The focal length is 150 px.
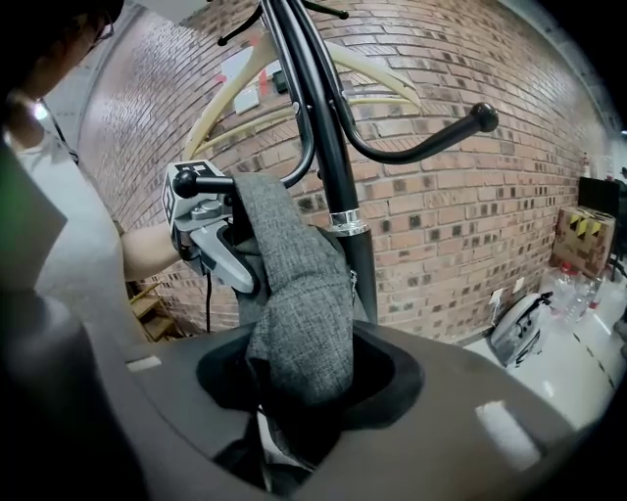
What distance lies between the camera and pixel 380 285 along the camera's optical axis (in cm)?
53.4

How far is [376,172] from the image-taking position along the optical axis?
15.58 inches

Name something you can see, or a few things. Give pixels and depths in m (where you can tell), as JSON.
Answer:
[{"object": "pole", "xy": [343, 186], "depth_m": 0.132}, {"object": "grey backpack fabric", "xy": [298, 313]}]

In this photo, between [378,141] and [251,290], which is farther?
[378,141]

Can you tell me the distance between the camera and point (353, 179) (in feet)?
0.438

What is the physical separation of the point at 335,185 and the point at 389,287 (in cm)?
52.8

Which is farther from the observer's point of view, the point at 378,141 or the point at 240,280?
the point at 378,141

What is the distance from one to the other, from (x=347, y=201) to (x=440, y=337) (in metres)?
0.981

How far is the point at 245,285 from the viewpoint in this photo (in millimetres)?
111

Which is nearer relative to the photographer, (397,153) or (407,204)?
(397,153)

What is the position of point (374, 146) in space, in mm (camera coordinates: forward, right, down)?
(368, 178, -300)

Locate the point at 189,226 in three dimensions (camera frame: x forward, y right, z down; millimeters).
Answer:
(139, -143, -25)

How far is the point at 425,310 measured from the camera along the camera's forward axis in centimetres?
54.9

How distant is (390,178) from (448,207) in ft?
0.765

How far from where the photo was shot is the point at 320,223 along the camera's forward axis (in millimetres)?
483

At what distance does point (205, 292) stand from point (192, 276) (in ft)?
0.377

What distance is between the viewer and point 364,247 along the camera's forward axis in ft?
0.469

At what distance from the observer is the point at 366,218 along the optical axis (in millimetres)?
453
